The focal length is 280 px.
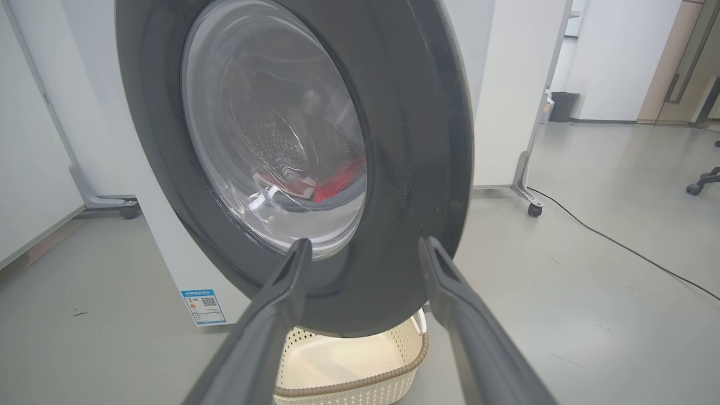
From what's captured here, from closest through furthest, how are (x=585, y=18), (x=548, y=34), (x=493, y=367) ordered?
(x=493, y=367)
(x=548, y=34)
(x=585, y=18)

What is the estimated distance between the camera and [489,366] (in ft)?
0.20

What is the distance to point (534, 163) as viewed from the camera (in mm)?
1568

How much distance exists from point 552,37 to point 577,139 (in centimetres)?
154.0

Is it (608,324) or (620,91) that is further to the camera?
(620,91)

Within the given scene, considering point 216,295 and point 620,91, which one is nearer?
point 216,295

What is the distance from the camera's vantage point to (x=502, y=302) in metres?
0.67

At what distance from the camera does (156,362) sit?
0.52 metres

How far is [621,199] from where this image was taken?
45.89 inches

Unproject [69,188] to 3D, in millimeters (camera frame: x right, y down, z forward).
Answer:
(-979, -91, 883)

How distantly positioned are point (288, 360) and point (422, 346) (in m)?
0.27

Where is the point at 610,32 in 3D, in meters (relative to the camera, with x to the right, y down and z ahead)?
(2.065, -1.522, 2.156)

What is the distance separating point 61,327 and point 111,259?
0.24 metres

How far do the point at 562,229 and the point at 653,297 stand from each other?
336mm

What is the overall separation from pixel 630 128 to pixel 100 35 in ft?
11.90

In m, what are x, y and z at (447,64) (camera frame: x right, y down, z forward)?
(0.046, -0.080, 0.145)

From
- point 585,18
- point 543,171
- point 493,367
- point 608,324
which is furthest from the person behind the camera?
point 585,18

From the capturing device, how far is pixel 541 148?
1.83 meters

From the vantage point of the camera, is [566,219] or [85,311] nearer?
[85,311]

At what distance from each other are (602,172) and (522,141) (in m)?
0.79

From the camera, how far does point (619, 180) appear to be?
1367 millimetres

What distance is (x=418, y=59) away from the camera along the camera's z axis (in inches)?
5.93

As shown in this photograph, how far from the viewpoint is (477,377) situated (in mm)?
63
